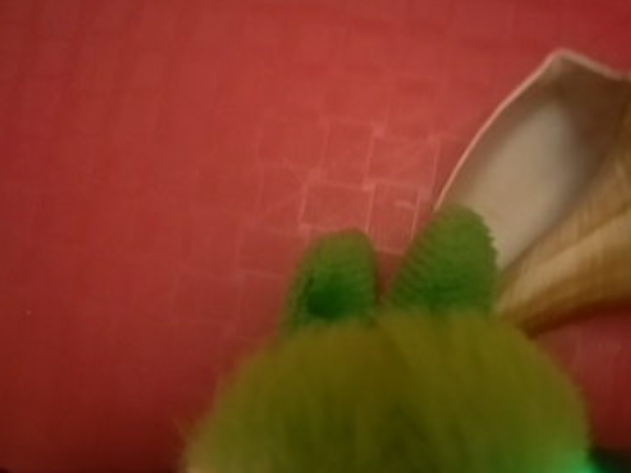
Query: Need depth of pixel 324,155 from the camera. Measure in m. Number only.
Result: 0.088
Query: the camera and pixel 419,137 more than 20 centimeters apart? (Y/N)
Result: N
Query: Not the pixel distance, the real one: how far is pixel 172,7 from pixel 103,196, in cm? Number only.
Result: 3.2
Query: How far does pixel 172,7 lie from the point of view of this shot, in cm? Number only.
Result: 9.4
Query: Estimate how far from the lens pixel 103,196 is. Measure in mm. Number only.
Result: 92
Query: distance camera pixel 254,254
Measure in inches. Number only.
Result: 3.4
